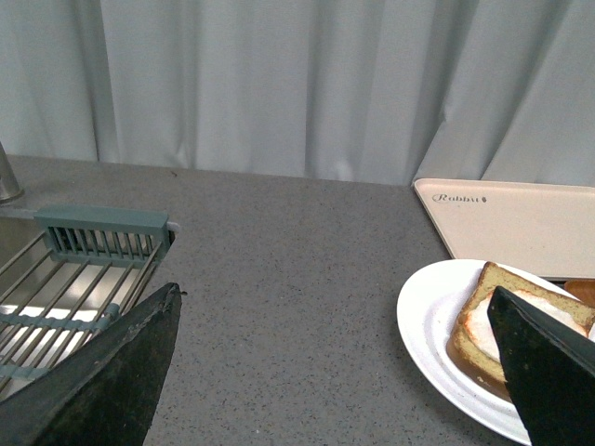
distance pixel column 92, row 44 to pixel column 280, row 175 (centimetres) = 37.8
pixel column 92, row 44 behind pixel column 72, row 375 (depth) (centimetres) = 53.8
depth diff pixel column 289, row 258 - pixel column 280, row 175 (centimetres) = -20.4
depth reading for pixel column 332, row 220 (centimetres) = 58.8
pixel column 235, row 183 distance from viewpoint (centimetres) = 67.5
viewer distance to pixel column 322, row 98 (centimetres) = 61.8
